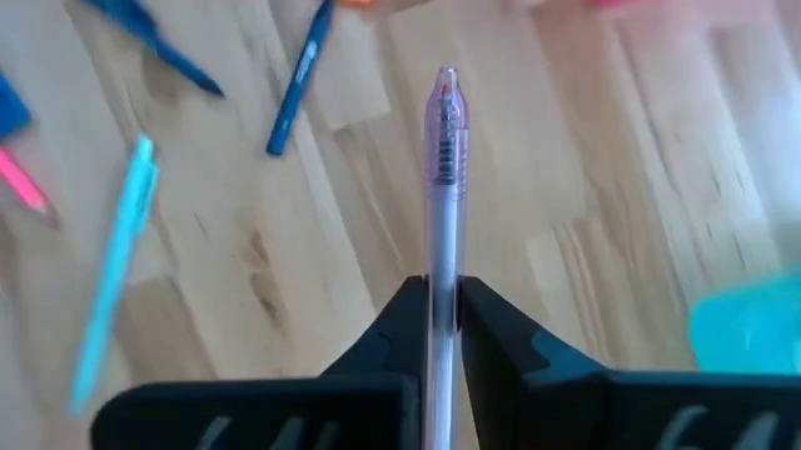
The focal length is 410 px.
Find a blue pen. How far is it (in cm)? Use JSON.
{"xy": [143, 169], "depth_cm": 20.8}
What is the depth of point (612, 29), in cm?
22.5
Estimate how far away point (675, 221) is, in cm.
22.6
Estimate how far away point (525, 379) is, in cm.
6.1
